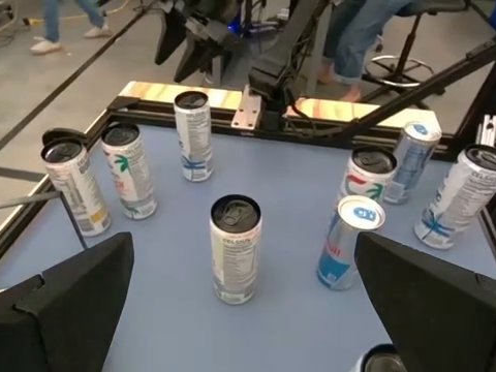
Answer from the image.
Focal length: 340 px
1. Which is more near to the fingers, the white can at (64, 156) or the neighbour can at (359, 216)?
the neighbour can
2. You're trying to reach the canned beverage at (481, 171). Move left or right?
right
3. How much approach distance remains between the fingertips and the canned beverage at (481, 171)?
0.286 m
